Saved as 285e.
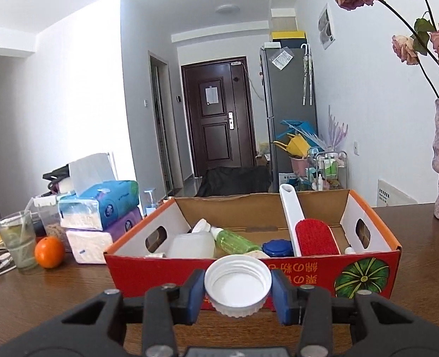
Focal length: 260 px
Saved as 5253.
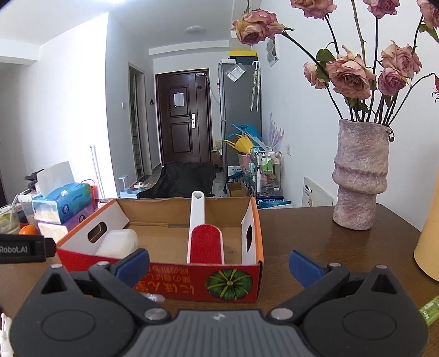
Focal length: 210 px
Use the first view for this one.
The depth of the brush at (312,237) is 12.1 inches.
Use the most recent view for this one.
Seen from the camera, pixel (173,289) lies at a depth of 10.0 inches.
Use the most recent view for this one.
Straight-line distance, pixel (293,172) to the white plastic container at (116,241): 61.2 inches.
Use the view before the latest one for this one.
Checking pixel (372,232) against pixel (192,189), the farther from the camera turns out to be pixel (192,189).
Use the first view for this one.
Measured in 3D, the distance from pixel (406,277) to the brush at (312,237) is 5.5 inches.
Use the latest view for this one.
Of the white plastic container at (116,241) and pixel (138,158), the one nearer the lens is the white plastic container at (116,241).
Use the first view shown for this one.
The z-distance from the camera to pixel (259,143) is 180.2 inches.
